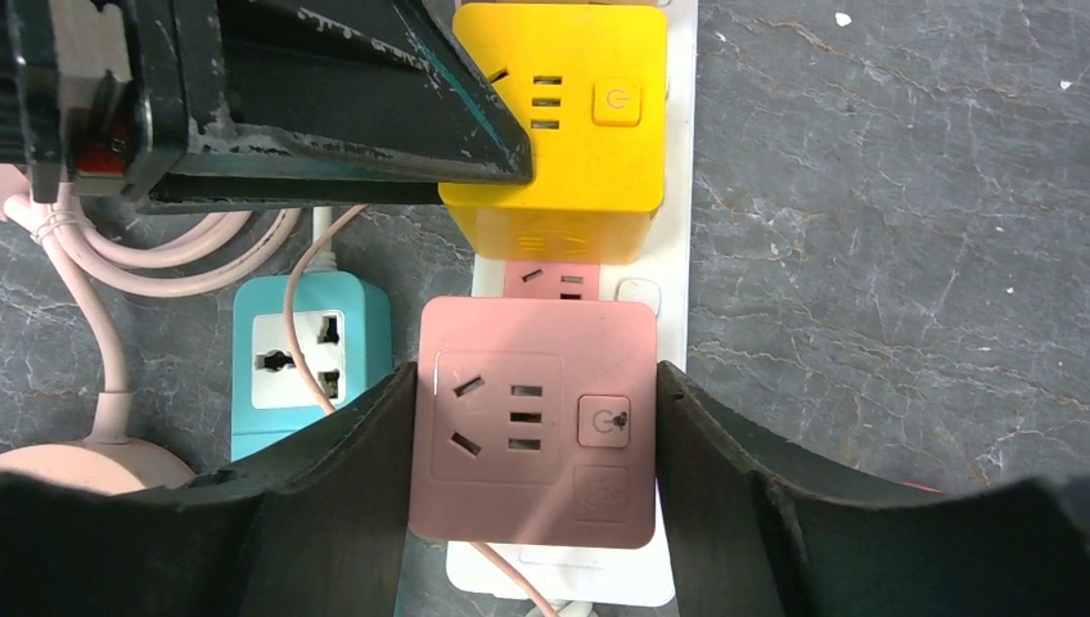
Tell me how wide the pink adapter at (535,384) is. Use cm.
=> 5.7
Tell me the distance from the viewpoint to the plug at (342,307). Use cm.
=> 19.9
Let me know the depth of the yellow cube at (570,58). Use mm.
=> 148
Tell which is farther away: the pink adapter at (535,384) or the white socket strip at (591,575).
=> white socket strip
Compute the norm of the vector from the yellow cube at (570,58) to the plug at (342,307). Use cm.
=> 11.5
